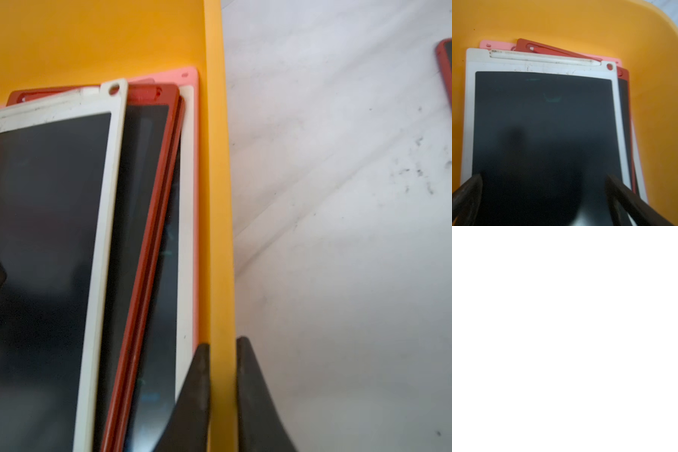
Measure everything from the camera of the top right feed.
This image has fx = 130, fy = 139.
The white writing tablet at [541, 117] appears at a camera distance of 11.2 centimetres.
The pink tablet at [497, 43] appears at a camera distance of 13.1 centimetres.
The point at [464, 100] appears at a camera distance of 8.7 centimetres.
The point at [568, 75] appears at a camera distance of 12.8 centimetres.
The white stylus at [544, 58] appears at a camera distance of 11.9 centimetres.
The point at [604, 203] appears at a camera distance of 12.5 centimetres.
